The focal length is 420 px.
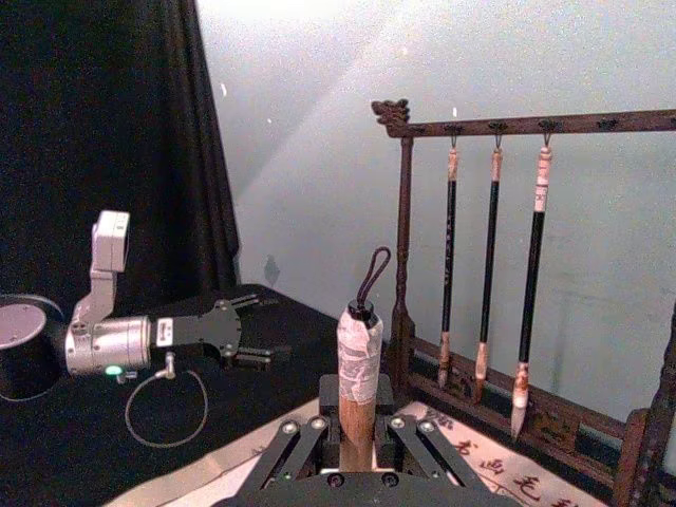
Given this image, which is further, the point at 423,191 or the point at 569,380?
the point at 423,191

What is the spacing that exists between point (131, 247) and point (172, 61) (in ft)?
1.450

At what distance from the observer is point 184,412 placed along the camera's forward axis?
0.549 meters

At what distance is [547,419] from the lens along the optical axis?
0.374 m

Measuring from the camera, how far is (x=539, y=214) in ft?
1.092

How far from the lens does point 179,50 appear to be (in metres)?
0.946

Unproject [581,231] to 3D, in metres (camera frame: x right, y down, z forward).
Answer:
(0.260, -0.023, 0.437)

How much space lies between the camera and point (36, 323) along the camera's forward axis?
40.4 cm

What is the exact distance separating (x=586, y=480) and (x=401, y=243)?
0.297m

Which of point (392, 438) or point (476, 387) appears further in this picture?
point (476, 387)

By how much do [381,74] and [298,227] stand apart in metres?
0.355

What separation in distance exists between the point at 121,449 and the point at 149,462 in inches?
1.88

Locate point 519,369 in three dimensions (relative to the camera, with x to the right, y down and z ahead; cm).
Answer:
(16.4, 10.3, 37.0)

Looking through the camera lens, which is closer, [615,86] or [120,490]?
[615,86]

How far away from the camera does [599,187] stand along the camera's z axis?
41.5 centimetres

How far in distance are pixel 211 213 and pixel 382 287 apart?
53.6 centimetres

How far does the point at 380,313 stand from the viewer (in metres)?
0.707

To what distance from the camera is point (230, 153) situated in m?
0.997

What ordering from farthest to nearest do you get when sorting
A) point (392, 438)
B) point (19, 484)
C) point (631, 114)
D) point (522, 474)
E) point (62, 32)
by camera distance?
point (62, 32) → point (19, 484) → point (522, 474) → point (631, 114) → point (392, 438)

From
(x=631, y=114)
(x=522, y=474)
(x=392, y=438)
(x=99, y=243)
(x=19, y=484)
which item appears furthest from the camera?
(x=19, y=484)

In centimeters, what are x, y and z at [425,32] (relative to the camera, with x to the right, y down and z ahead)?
(11.4, -28.3, 52.7)

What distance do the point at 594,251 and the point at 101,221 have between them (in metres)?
0.481

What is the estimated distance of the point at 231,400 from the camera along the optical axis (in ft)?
1.867
